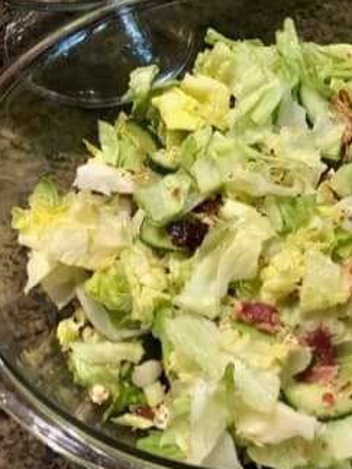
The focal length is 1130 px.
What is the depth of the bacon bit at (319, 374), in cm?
58.8
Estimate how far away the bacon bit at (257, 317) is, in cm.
59.4
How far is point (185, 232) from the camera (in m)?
0.638
